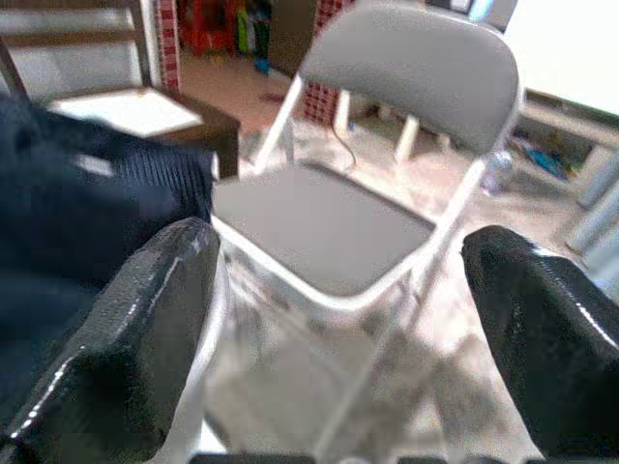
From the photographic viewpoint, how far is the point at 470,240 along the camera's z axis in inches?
3.97

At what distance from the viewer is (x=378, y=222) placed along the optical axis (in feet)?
2.431

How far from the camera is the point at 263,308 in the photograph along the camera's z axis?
1045mm

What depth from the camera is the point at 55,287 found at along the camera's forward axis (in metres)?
0.211

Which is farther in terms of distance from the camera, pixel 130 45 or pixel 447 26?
pixel 130 45

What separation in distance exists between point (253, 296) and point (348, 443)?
0.434 m

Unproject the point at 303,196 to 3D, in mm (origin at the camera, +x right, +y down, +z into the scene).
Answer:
(-14, -65, 777)

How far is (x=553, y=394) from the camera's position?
0.067 m

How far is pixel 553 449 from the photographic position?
6.8 centimetres

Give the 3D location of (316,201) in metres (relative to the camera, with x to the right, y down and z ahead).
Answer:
(0.013, -0.055, 0.771)

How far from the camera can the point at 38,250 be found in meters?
0.210

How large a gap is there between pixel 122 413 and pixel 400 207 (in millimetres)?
781

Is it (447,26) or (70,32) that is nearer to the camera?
(447,26)

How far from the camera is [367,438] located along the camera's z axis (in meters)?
0.825

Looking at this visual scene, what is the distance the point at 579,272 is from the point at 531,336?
0.015 m

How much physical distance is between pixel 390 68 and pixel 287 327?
0.651 meters

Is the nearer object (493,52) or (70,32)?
(493,52)
